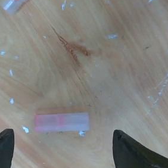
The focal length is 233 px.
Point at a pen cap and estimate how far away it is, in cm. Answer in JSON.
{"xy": [61, 122], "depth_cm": 17.4}
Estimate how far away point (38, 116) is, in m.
0.169
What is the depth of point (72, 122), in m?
0.174
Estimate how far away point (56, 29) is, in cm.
13.8
